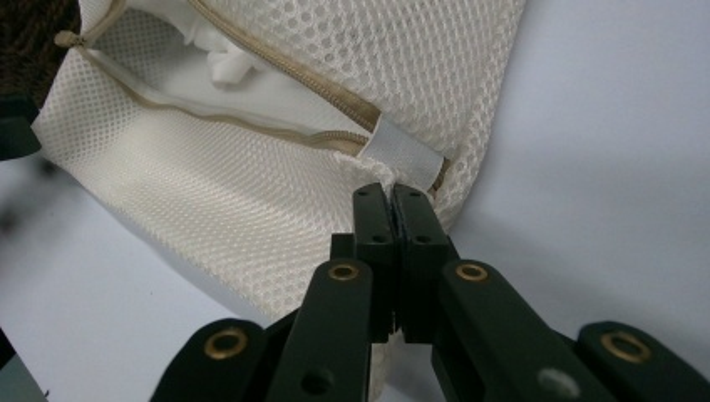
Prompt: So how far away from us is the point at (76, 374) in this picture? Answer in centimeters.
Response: Around 18.1 cm.

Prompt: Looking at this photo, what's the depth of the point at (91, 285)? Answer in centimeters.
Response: Its depth is about 20.4 cm.

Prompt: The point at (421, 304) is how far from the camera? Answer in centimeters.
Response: It's roughly 7.8 cm from the lens.

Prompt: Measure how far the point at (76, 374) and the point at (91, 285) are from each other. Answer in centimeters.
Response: Approximately 4.6 cm.

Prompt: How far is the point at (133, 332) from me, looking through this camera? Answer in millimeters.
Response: The depth is 178 mm.

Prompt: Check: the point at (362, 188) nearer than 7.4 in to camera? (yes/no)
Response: Yes.

